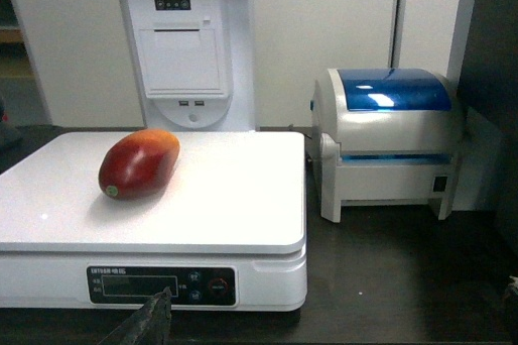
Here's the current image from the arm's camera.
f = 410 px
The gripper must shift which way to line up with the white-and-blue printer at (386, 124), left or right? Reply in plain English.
Hmm, right.

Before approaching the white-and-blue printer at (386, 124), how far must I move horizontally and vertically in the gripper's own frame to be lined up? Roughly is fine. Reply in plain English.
You'd move 0.09 m to the right and 0.08 m down.

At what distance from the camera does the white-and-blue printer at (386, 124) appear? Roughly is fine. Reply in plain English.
I'd say 0.48 m.

